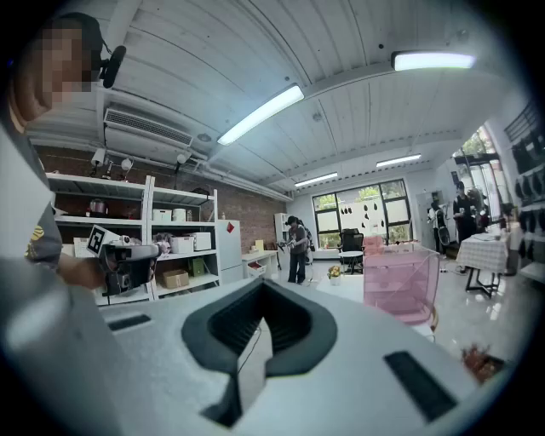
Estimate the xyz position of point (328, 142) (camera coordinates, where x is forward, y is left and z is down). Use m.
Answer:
(2.244, -1.264, -1.536)

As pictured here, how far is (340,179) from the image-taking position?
4.23 metres

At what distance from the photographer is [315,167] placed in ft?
9.77

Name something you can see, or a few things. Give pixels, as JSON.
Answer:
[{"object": "organizer", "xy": [400, 280]}]

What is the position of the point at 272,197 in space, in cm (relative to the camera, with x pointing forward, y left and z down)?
(472.0, -23.1, -75.7)

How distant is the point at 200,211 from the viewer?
7.759 ft

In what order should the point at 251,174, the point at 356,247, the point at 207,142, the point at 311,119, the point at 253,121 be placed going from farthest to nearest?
1. the point at 251,174
2. the point at 356,247
3. the point at 207,142
4. the point at 311,119
5. the point at 253,121

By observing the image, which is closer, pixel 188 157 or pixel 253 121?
pixel 253 121

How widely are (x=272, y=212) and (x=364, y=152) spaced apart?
3297 mm

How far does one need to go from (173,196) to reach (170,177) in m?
0.69

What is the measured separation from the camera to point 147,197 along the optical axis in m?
1.22

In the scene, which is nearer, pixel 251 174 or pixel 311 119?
pixel 311 119

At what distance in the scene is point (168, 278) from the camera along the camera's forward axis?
129.1 centimetres

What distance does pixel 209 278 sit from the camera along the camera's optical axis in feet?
6.01

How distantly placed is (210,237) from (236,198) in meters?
1.52

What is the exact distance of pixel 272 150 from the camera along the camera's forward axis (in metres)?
2.48

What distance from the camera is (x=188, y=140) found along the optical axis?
156.9 cm

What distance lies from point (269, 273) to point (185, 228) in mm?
2336
